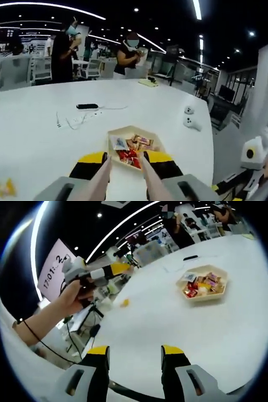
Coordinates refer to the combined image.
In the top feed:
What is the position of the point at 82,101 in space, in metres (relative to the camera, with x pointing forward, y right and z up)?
(0.607, -0.299, -0.008)

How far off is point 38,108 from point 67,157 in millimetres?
349

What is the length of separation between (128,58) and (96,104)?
50.58 inches

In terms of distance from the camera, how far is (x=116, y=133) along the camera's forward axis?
40.1 centimetres

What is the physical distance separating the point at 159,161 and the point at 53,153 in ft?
1.060

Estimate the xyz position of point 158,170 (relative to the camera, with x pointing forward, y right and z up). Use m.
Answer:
(0.070, 0.019, -0.052)

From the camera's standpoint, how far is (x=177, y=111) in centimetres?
82.8

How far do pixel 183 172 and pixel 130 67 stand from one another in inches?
65.48

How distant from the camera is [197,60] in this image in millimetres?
4789

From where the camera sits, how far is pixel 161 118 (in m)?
0.658

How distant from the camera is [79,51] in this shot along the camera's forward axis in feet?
12.131

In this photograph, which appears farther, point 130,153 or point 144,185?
point 130,153

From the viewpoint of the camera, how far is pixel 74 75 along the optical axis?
9.447 ft

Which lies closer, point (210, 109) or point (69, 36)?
point (69, 36)

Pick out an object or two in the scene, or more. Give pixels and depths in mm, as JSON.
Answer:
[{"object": "white worktop", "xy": [31, 133], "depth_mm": 257}, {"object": "container", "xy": [135, 135], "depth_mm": 421}]

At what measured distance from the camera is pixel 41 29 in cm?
306.8

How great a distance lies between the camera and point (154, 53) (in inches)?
205.41

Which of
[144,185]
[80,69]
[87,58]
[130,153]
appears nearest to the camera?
[144,185]
